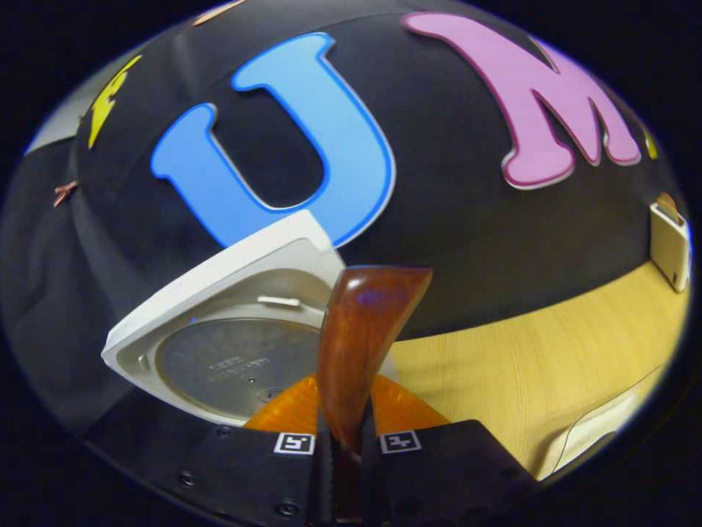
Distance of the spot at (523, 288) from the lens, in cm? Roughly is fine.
34 centimeters.
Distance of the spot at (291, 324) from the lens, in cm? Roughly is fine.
14 centimeters.
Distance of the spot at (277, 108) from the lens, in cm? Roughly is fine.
19 centimeters.
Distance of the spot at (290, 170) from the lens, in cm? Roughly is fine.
23 centimeters.
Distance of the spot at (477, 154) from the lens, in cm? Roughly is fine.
20 centimeters.
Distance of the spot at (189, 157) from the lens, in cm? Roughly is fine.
20 centimeters.
